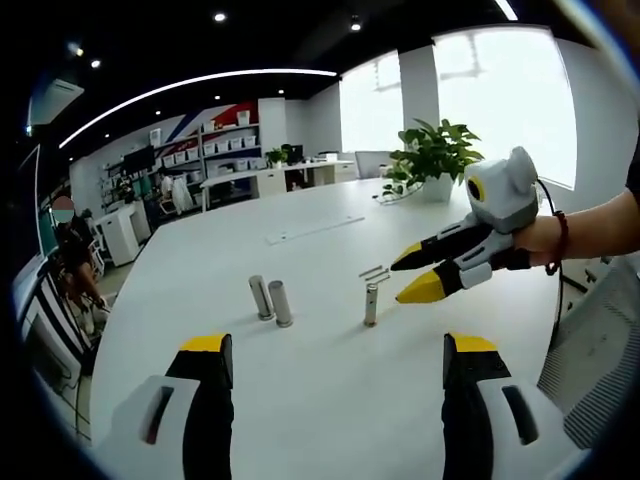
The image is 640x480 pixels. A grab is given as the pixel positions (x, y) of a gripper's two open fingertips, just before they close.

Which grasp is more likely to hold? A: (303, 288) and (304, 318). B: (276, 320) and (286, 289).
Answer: B

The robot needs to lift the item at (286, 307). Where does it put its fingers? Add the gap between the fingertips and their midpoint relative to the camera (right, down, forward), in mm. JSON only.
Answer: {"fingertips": [[271, 321], [289, 288]], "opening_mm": 65, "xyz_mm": [-66, 78, 259]}

